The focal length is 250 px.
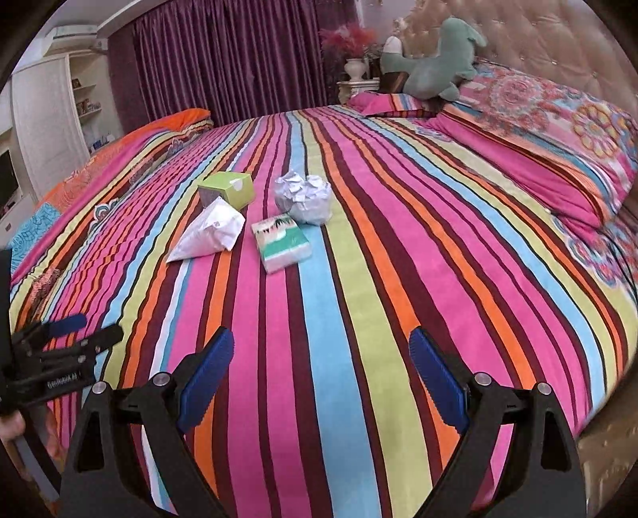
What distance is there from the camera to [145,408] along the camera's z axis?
4.9cm

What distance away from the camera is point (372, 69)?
1.621 m

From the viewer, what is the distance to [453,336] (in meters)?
0.174

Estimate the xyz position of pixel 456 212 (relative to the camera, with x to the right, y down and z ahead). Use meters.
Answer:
(0.184, -0.069, 0.296)

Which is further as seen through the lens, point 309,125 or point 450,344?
point 309,125

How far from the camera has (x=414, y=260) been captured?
24.2 cm

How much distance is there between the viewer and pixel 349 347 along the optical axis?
0.182 meters

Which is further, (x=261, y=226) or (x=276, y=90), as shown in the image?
(x=276, y=90)

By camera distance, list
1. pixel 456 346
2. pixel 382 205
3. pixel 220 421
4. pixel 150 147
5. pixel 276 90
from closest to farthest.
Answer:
1. pixel 220 421
2. pixel 456 346
3. pixel 382 205
4. pixel 150 147
5. pixel 276 90

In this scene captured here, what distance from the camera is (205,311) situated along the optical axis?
22.3cm

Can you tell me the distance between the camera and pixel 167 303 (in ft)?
0.773

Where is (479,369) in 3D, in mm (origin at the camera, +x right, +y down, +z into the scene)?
(121, 82, 149)

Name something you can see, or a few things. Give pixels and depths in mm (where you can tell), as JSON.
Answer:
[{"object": "bedspread", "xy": [398, 318], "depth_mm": 195}, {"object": "pillows", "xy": [550, 131]}, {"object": "green tissue box", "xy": [229, 189], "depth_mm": 332}, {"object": "crumpled white bag", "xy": [209, 232], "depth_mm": 272}, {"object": "green plush toy", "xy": [435, 68], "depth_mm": 601}, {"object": "tufted headboard", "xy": [550, 36]}]

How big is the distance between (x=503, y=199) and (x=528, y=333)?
0.259m

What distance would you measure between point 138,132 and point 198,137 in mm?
418

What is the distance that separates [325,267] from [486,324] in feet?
0.545

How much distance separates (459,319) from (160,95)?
10.692 ft

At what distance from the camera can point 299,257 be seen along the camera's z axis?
256 millimetres
